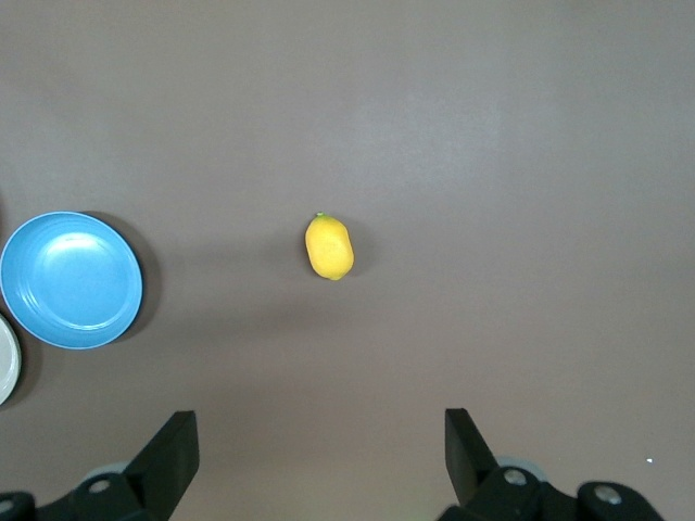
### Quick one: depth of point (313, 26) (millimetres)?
554 millimetres.

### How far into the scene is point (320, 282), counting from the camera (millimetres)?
Its depth is about 616 millimetres.

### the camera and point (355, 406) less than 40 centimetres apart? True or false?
False.

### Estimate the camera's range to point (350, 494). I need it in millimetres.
Close to 680 millimetres.

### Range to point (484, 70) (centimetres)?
Roughly 56.1 centimetres.

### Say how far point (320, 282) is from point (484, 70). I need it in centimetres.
Looks like 36.9 centimetres.

